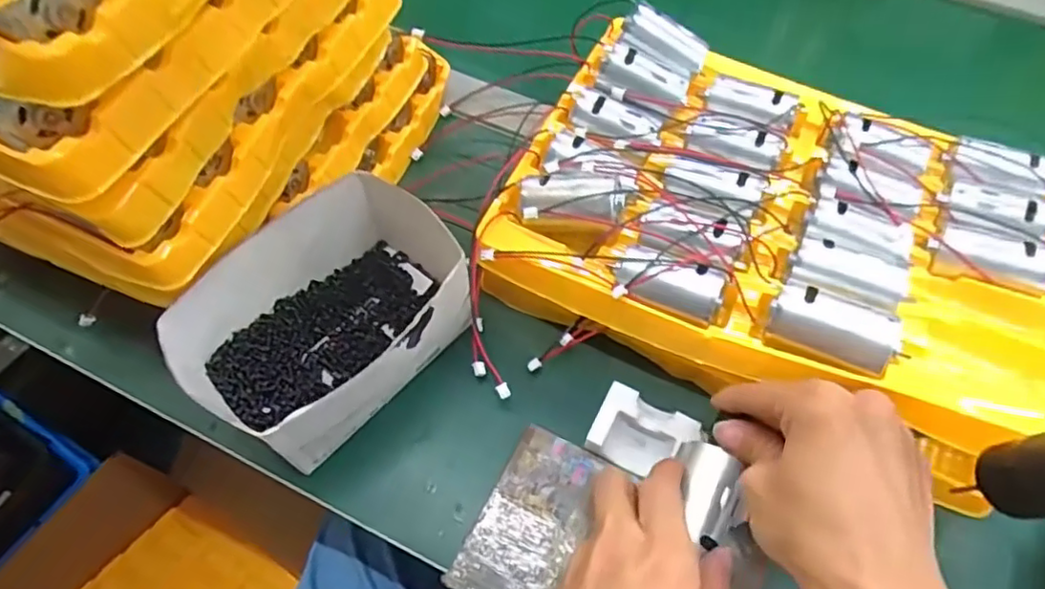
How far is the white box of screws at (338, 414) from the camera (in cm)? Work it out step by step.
Opposite edges: (208, 411), (430, 206)
Actual span ~ 17.8 cm
Apparent span = sqrt((430 - 208)**2 + (411 - 206)**2) = 302 px
Focal length ~ 610 px
Distance = focal length * actual span / apparent span = 610 * 17.8 / 302 = 36.0 cm
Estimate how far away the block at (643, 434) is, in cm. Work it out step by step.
Opposite edges: (607, 392), (703, 440)
Actual span ~ 6.1 cm
Apparent span = sqrt((703 - 607)**2 + (440 - 392)**2) = 107 px
Distance = focal length * actual span / apparent span = 610 * 6.1 / 107 = 34.8 cm
